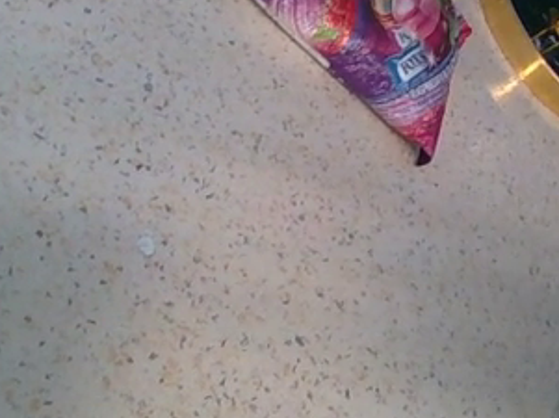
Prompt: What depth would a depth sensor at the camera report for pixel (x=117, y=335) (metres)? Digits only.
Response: 0.23

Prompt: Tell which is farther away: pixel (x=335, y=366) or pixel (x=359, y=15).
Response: pixel (x=359, y=15)

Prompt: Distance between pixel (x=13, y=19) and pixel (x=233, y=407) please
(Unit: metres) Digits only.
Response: 0.16

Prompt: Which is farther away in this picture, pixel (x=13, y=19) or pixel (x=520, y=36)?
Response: pixel (x=520, y=36)

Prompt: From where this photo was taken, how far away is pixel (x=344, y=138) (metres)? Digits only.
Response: 0.36

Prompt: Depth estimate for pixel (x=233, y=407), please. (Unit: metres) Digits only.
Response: 0.25

